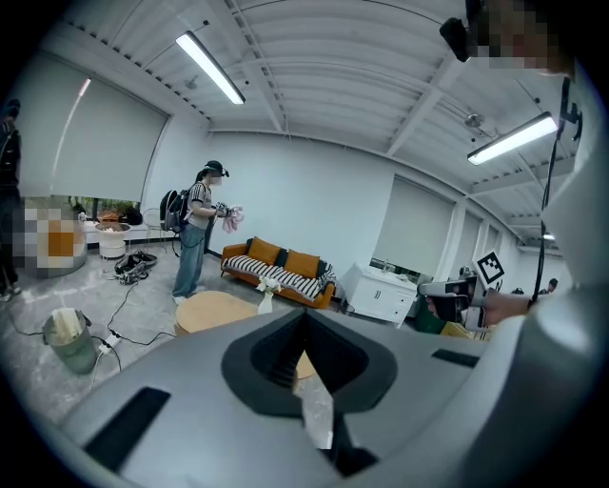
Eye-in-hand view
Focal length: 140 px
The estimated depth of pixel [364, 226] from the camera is 2.33 m.
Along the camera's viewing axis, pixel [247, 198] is 2.52 m out.
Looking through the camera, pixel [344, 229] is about 2.37 m away.
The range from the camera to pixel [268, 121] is 2.21 m.
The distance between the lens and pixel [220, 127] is 2.35 m.
